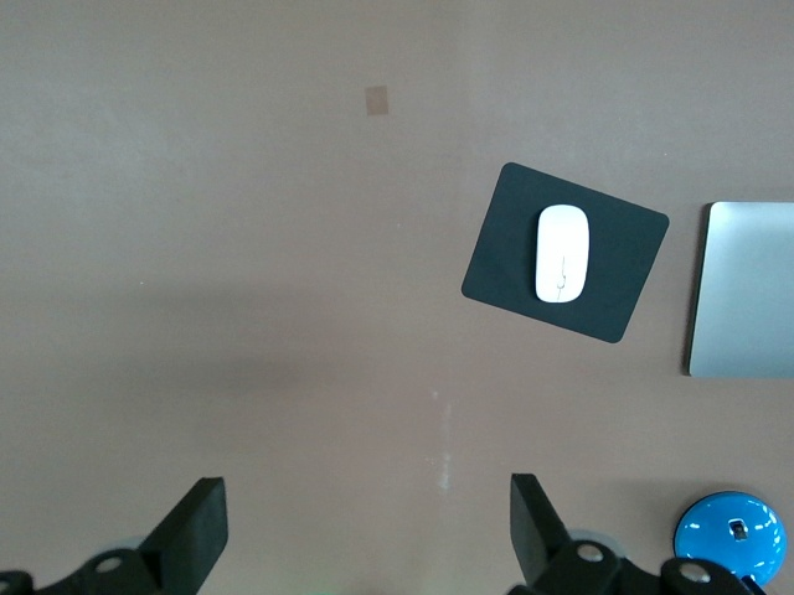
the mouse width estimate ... 60 millimetres
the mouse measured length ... 112 millimetres
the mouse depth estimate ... 541 millimetres
